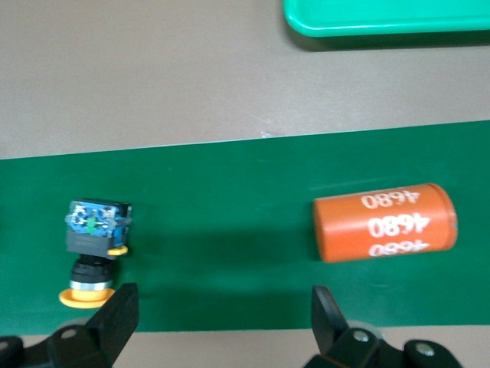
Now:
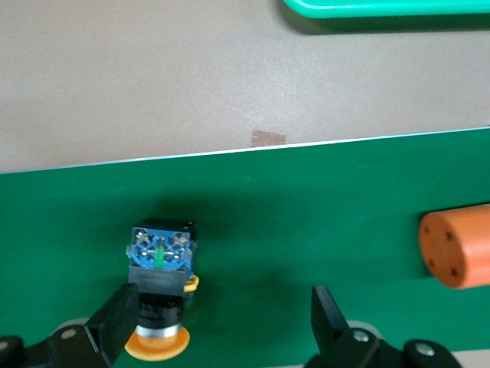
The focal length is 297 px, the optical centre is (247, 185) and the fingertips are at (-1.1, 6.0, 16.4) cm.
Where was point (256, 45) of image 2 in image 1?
[267, 61]
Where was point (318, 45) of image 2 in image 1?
[320, 60]
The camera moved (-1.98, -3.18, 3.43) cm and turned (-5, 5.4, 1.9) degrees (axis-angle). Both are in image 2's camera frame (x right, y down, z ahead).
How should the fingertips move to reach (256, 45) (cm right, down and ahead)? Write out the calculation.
Match in image 1: (267, 61)
Lens distortion: small
Without the rotation = (267, 61) rotated by (5, -5.4, -1.9) degrees = (234, 29)
Disparity in x = 234 - 256 = -22 px
Pixels from centre = 234 - 247 = -13 px
Depth = (focal length × move right - pixels from centre × move ahead) / disparity = (297 × (-1.98) - (-13) × 3.43) / (-22) = (-588.06 - (-44.59)) / (-22) = -543.47 / (-22) = 24.7 cm
Right of the camera = (x - centre x) × depth / focal length = (256 - 247) × 24.7 / 297 = 0.7 cm
Down from the camera = (y - centre y) × depth / focal length = (45 - 185) × 24.7 / 297 = -11.6 cm
Offset = (right, down, depth) - fingertips = (0.7, -11.6, 24.7) - (-1.1, 6.0, 16.4) = (1.8, -17.6, 8.3) cm
Would closing now pinch that exact spot? no
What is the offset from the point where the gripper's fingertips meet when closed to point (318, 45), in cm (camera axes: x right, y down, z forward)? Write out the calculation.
Match in image 1: (320, 60)
Lens distortion: small
Without the rotation = (320, 60) rotated by (5, -5.4, -1.9) degrees = (289, 29)
Disparity in x = 289 - 318 = -29 px
Pixels from centre = 289 - 247 = 42 px
Depth = (focal length × move right - pixels from centre × move ahead) / disparity = (297 × (-1.98) - 42 × 3.43) / (-29) = (-588.06 - 144.06) / (-29) = -732.12 / (-29) = 25.2 cm
Right of the camera = (x - centre x) × depth / focal length = (318 - 247) × 25.2 / 297 = 6.0 cm
Down from the camera = (y - centre y) × depth / focal length = (45 - 185) × 25.2 / 297 = -11.9 cm
Offset = (right, down, depth) - fingertips = (6.0, -11.9, 25.2) - (-1.1, 6.0, 16.4) = (7.1, -17.9, 8.8) cm
Would closing now pinch that exact spot? no
